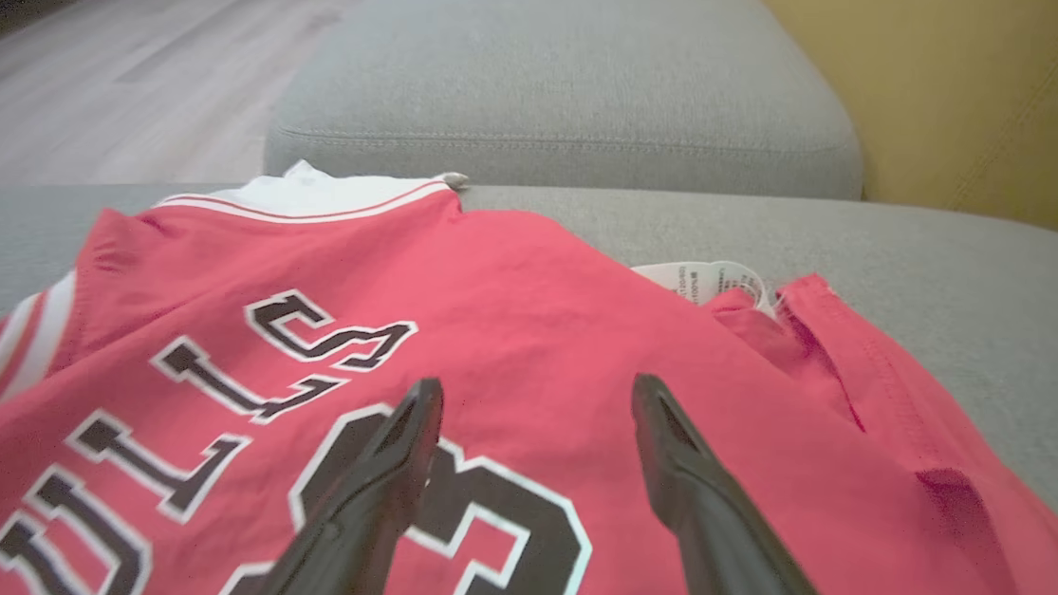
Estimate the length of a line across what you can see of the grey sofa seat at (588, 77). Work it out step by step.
Actual size ≈ 50.1 cm
Edges: (304, 66), (829, 87)
Apparent size = √((829 − 304)² + (87 − 66)²) = 525 px
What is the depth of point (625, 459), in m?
0.14
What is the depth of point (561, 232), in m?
0.19
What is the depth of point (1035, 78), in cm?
30.1
